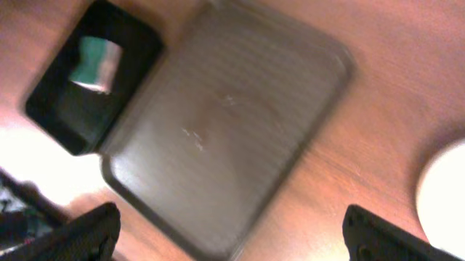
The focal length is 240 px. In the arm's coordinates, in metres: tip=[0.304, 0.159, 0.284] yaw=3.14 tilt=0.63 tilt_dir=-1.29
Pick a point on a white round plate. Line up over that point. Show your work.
White round plate: at (444, 190)
Spot straight below the gripper: (266, 181)
Error right in the picture ≈ 0.243 m
Error up in the picture ≈ -0.008 m
Picture right, in the arm's axes = (cos(yaw), sin(yaw)) = (cos(3.14), sin(3.14)) = (-1.000, 0.002)
Picture up, in the arm's axes = (-sin(yaw), cos(yaw)) = (-0.002, -1.000)
Move = error right × picture right + error up × picture up = 0.243 × (-1.000, 0.002) + (-0.008) × (-0.002, -1.000) = (-0.243, 0.008) m
Target = tip + move = (0.304, 0.159) + (-0.243, 0.008) = (0.061, 0.167) m
Length of the move = √((-0.243)² + 0.008²) = 0.243 m
Lined up already (within 0.02 m)? 0.243 ≥ 0.02, so no
